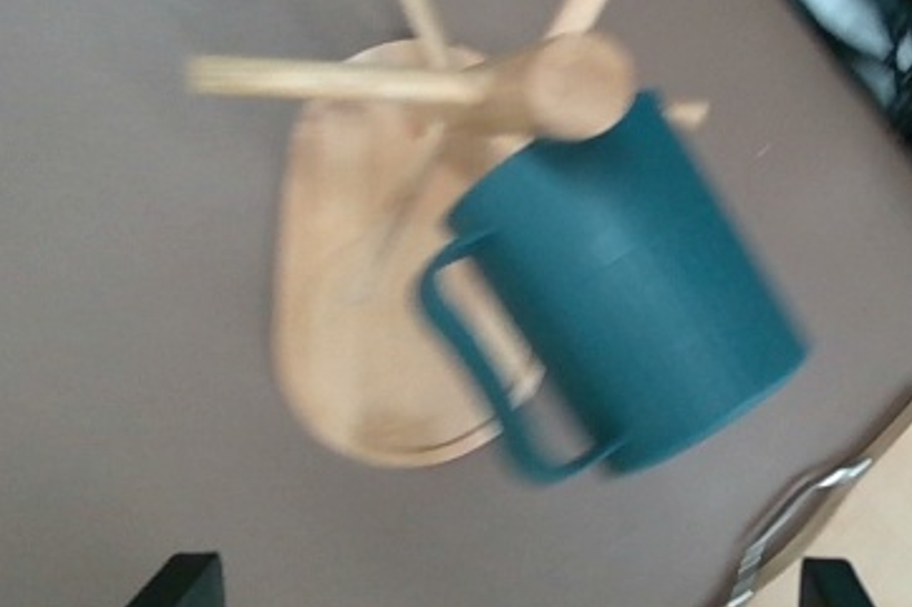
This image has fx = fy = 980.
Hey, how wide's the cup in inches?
3.1
